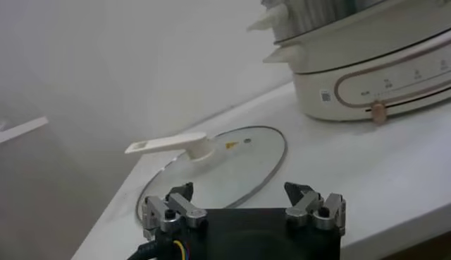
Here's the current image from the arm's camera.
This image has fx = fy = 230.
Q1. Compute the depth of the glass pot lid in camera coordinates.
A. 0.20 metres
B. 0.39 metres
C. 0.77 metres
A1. B.

